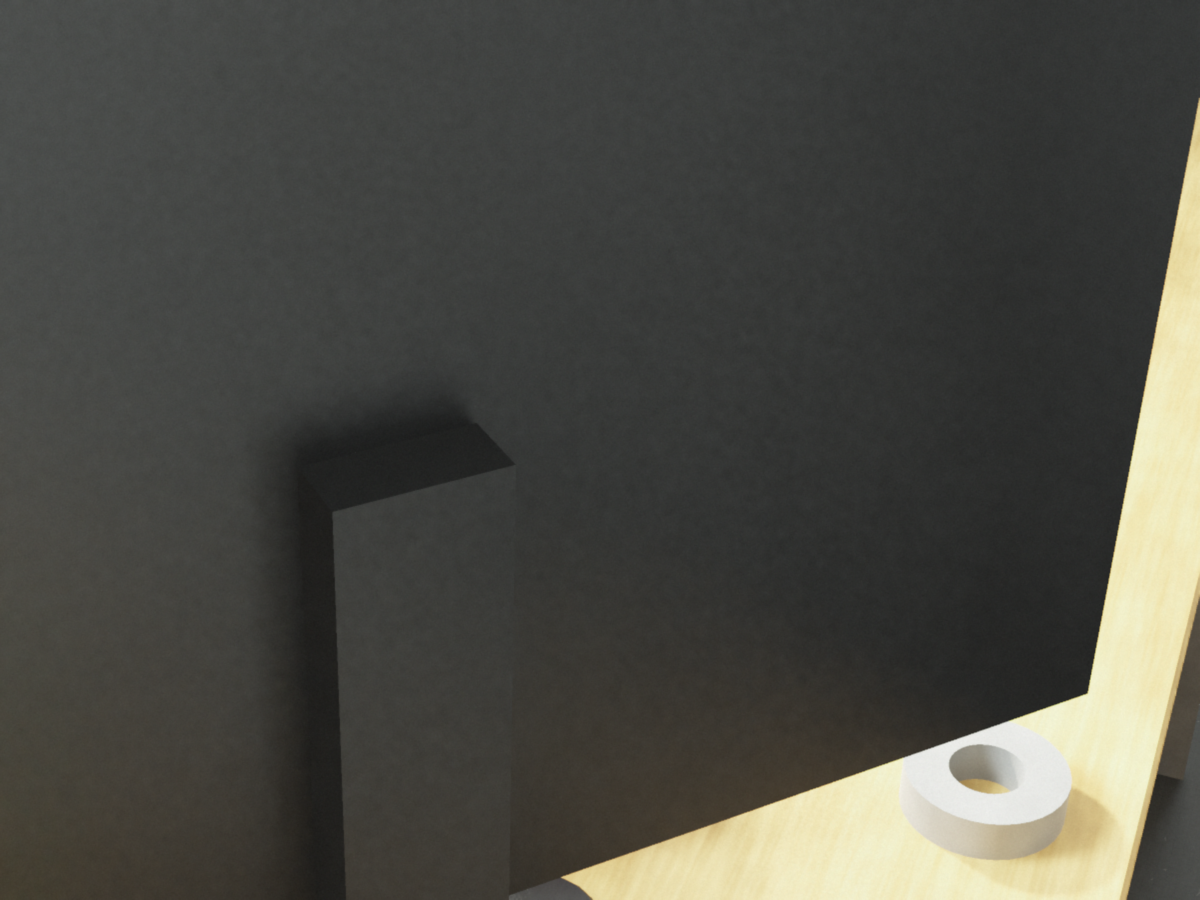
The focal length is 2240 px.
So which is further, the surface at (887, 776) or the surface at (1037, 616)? My answer is the surface at (887, 776).
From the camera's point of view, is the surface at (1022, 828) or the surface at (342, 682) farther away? The surface at (1022, 828) is the farther one.
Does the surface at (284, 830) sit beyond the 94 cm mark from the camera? no
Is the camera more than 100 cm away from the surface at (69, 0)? no
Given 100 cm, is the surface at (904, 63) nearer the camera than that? yes
